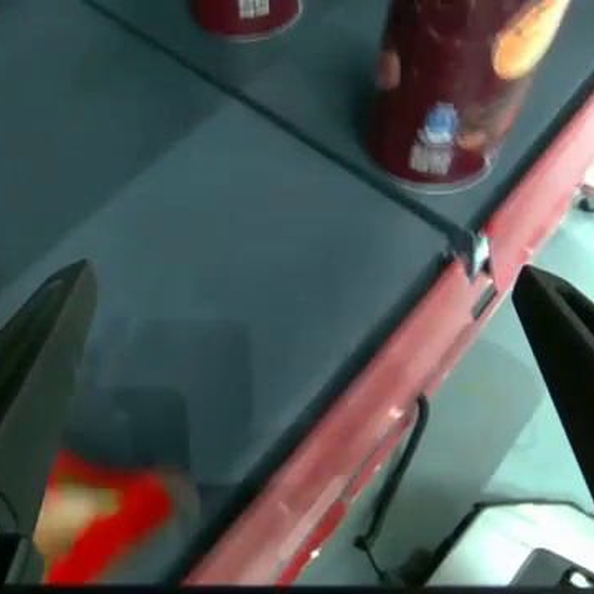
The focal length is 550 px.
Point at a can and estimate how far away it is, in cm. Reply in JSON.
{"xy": [464, 48], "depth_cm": 20.0}
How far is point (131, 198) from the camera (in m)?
0.263
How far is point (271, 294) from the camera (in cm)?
23.8
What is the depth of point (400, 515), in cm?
103.9
